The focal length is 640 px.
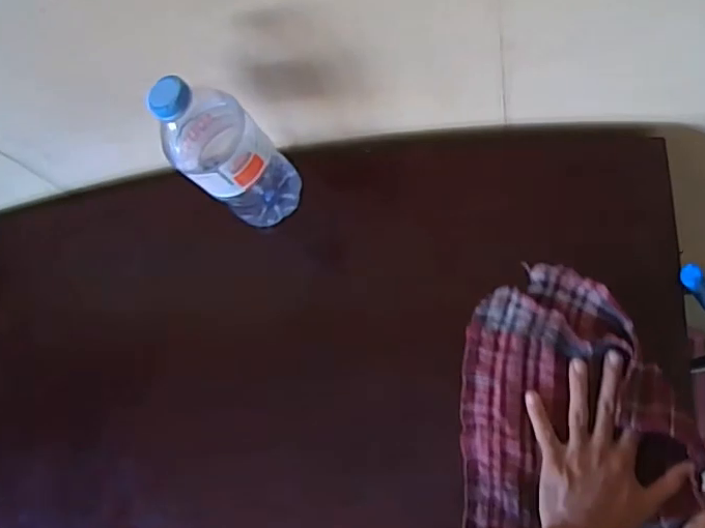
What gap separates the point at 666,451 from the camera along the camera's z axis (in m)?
0.494

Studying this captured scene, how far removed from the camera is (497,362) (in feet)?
1.809

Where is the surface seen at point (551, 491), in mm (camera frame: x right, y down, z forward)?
(165, 192, 498)

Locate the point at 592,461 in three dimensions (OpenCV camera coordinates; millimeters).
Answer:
(197, 164, 487)

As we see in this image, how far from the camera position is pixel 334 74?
555mm

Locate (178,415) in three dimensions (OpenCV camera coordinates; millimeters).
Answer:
(-188, 149, 645)

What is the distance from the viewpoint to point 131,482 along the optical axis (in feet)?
2.085

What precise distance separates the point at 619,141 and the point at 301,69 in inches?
12.25

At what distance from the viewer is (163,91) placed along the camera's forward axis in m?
0.445

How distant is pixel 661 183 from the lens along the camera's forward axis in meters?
0.565

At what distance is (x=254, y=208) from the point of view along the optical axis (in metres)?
0.648

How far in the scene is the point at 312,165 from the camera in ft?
2.209

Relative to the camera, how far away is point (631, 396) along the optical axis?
49.6 centimetres
